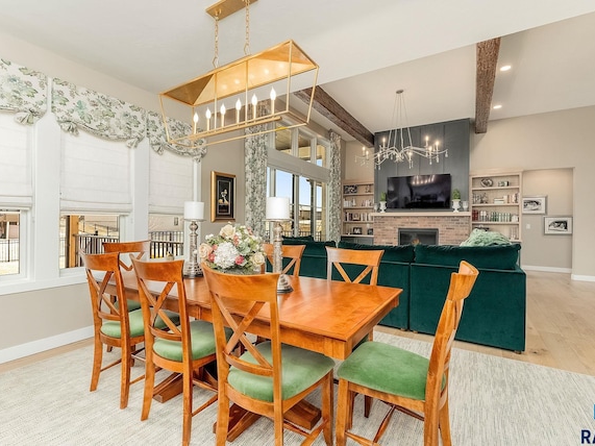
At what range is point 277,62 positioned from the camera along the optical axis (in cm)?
218

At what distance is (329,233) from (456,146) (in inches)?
138

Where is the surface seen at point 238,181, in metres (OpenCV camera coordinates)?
(-0.95, -0.65, 4.84)

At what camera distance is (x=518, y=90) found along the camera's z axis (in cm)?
562

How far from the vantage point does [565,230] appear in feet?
23.3

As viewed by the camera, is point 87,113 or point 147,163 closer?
point 87,113

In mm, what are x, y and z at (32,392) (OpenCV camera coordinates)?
(-1883, 1204, 2145)

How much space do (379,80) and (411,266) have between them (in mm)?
3220

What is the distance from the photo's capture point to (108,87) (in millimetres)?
3358

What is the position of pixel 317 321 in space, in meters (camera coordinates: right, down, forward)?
(0.09, 0.45, 1.39)

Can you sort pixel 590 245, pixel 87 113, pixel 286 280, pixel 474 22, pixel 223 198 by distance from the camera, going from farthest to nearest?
1. pixel 590 245
2. pixel 223 198
3. pixel 87 113
4. pixel 474 22
5. pixel 286 280

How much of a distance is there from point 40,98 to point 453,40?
3.78 metres

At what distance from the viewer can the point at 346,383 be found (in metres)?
1.48

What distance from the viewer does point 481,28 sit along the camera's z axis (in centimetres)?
251

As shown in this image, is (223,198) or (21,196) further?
(223,198)

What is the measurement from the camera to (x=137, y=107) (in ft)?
11.8

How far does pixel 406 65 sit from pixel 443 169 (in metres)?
3.38

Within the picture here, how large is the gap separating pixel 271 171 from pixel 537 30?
414 centimetres

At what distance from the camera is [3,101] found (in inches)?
101

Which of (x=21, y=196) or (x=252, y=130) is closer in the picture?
(x=21, y=196)

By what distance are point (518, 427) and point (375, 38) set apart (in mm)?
3034

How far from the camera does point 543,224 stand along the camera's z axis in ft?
24.0

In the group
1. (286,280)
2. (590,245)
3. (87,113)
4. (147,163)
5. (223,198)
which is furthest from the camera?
(590,245)
